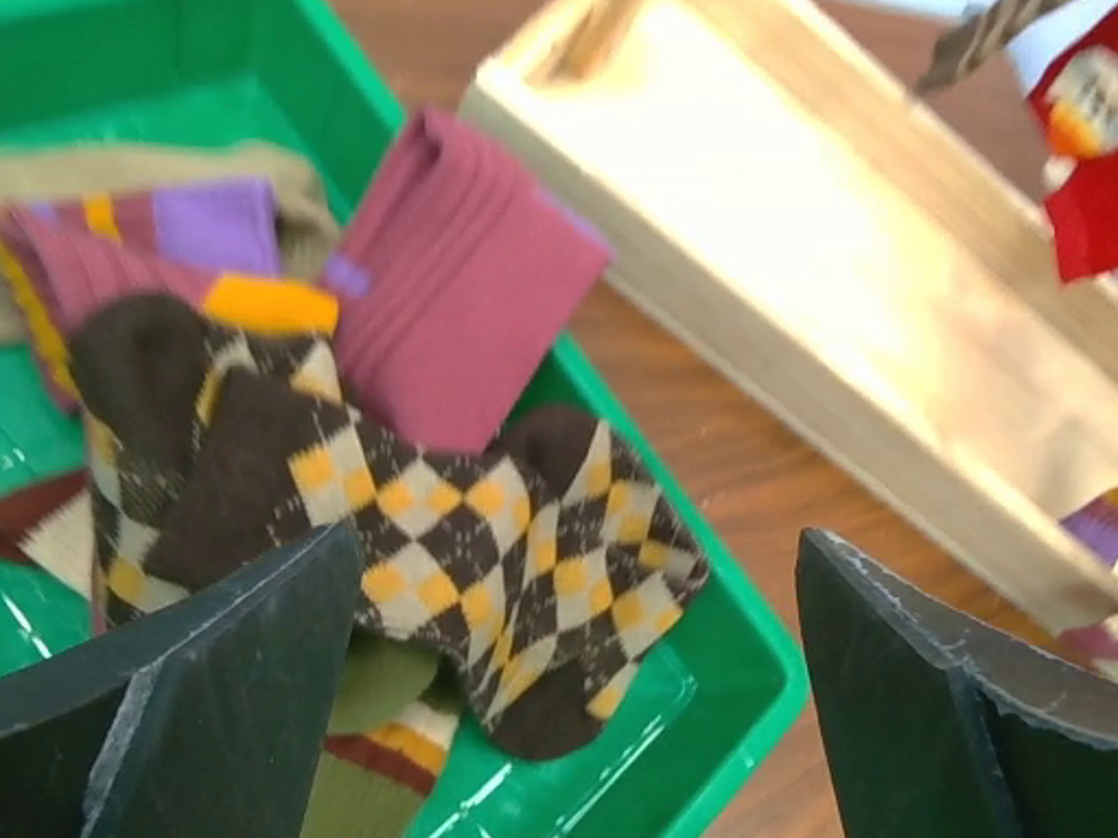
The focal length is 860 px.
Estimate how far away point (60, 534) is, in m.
0.27
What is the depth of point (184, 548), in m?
0.23
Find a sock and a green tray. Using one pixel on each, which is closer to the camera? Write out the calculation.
Sock: pixel (460, 274), depth ≈ 31.1 cm
Green tray: pixel (217, 49), depth ≈ 35.3 cm
Comparison: 31.1 < 35.3
Closer: sock
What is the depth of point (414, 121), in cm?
32.1
